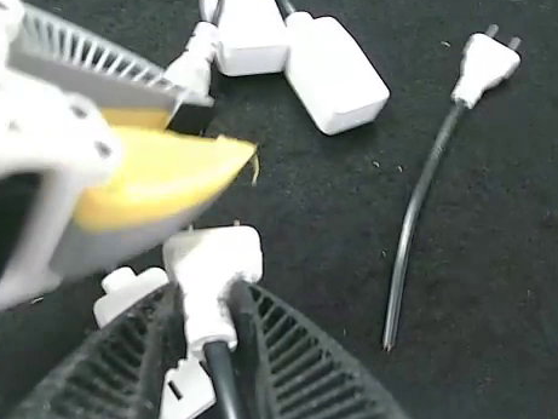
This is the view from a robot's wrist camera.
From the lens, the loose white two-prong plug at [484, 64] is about 27.3 centimetres away.
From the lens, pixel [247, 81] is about 25.2 centimetres away.
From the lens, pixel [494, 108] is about 27.2 centimetres away.
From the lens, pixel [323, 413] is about 8.9 centimetres away.
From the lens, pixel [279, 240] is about 22.0 centimetres away.
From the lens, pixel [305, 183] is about 23.4 centimetres away.
